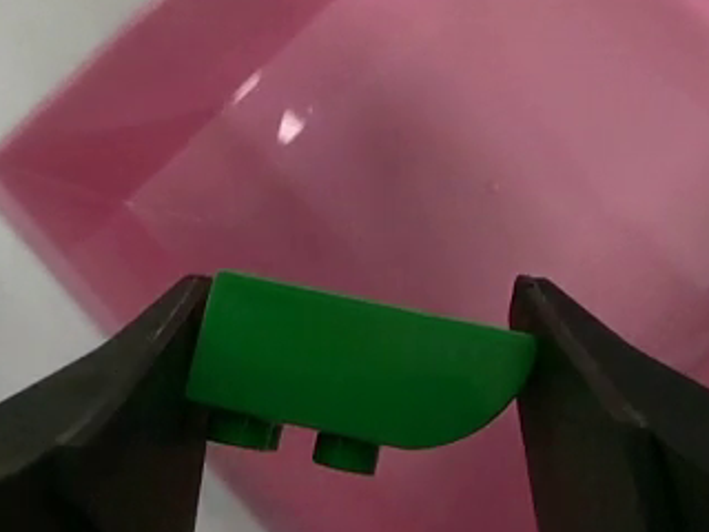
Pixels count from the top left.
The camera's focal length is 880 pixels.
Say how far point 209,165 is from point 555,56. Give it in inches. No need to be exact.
4 in
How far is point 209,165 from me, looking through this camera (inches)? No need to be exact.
10 in
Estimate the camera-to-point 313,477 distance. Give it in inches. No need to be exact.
8 in
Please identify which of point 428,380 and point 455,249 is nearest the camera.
Point 428,380
